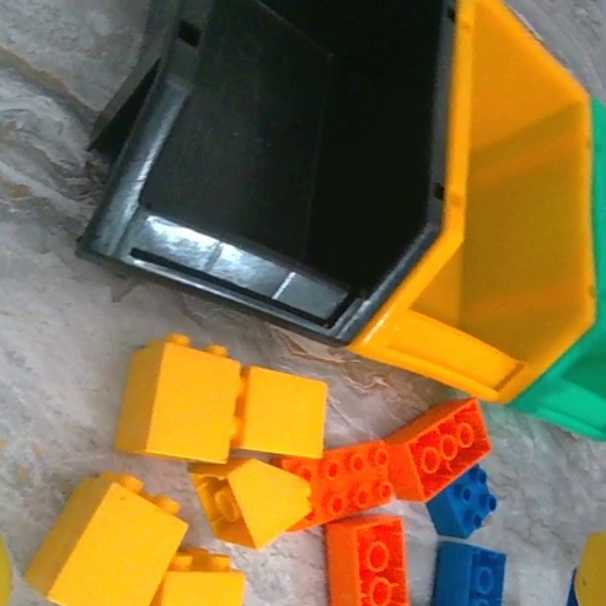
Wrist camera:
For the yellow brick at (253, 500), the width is 4.3 cm.
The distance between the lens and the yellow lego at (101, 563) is 17.5 cm.
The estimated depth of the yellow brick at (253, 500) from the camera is 21.1 cm.
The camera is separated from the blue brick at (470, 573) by 29.3 cm.
